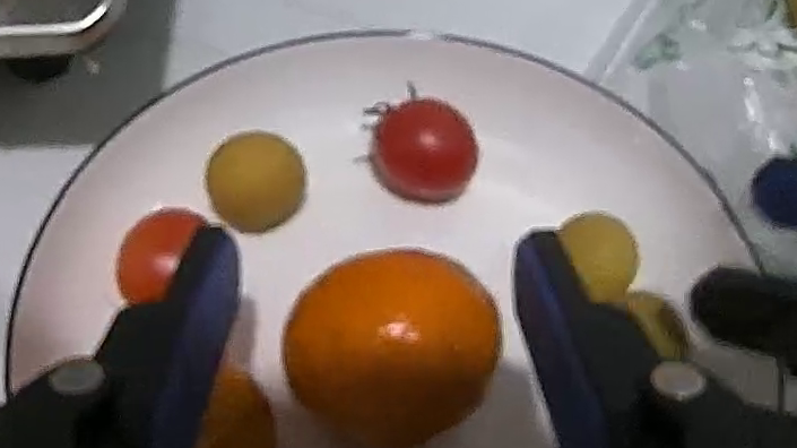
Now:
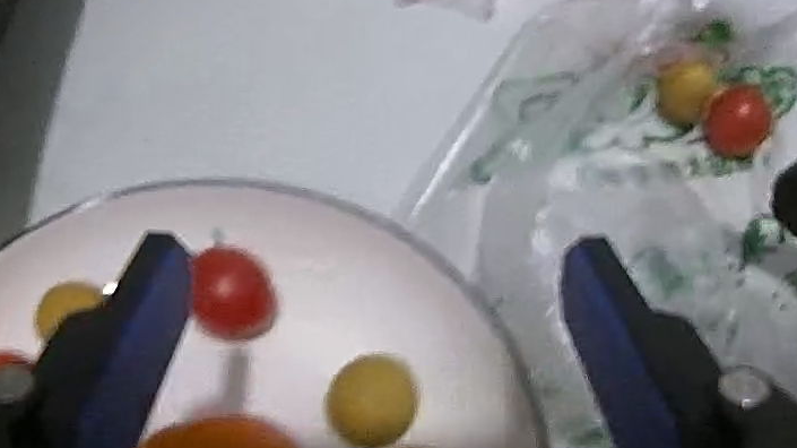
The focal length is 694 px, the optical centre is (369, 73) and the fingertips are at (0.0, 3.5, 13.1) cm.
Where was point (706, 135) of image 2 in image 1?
out of view
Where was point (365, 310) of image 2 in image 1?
[571, 173]
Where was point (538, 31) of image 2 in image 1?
out of view
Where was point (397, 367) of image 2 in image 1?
[618, 225]
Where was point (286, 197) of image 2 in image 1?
[488, 52]
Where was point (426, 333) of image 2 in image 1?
[642, 195]
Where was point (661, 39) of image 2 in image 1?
out of view
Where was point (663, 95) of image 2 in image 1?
[793, 8]
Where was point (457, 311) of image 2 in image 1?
[674, 174]
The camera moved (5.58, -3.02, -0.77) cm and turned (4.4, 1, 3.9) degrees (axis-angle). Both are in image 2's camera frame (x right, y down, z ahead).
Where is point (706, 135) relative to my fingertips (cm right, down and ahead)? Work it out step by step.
In image 1: out of view, so can't triangulate
Depth by eye ≈ 26.1 cm
Right of the camera ≈ 13.9 cm
Down from the camera ≈ 2.5 cm
Offset = (right, down, depth) − fingertips = (13.9, 2.5, 26.1) − (0.0, 3.5, 13.1) = (13.9, -1.0, 13.0) cm
Between the fingers? no
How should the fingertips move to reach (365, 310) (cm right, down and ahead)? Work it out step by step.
In image 1: (571, 173)
Lens distortion: small
Without the rotation = (571, 173) rotated by (-4.4, -1, -3.9) degrees = (569, 214)
Parallax in x = 569 − 365 = 204 px
Pixels from centre = 569 − 369 = 200 px
Depth = (focal length × move right − pixels from centre × move ahead) / parallax = (694 × 5.58 − 200 × (-0.77)) / 204 = (3872.52 − (-154)) / 204 = 4026.52 / 204 = 19.7 cm
Right of the camera ≈ -0.1 cm
Down from the camera ≈ 7.0 cm
Offset = (right, down, depth) − fingertips = (-0.1, 7.0, 19.7) − (0.0, 3.5, 13.1) = (-0.1, 3.5, 6.6) cm
Between the fingers? no
